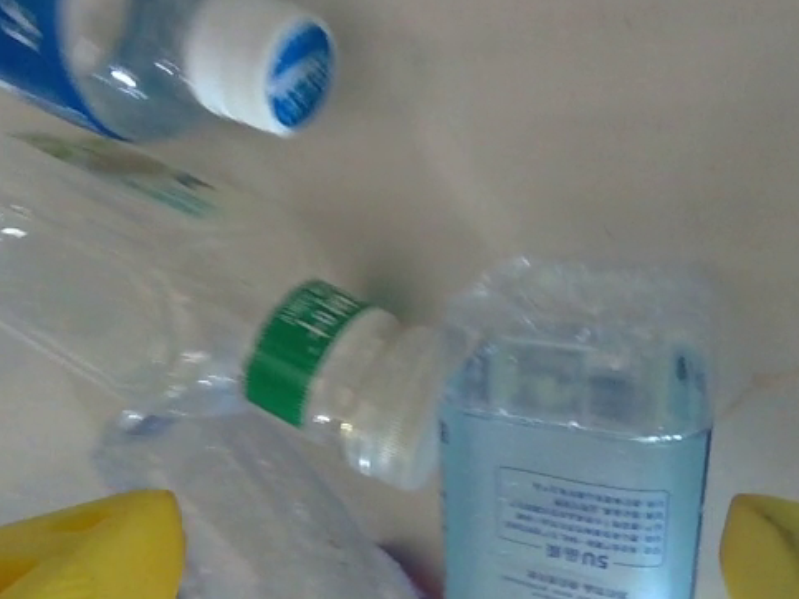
<question>If air were blown at the blue-capped bottle located at [110, 9] from the photo's middle outward, which way would the blue-capped bottle located at [110, 9] be pushed, left or right?</question>
<answer>left</answer>
<question>Someone meant to say 'the left one' of the blue-labelled bottle located at [576, 411] and the blue-capped bottle located at [110, 9], as the camera sees them, but said 'the right one' by mistake. Which did they intend, the blue-capped bottle located at [110, 9] or the blue-labelled bottle located at [576, 411]?</question>
<answer>the blue-capped bottle</answer>
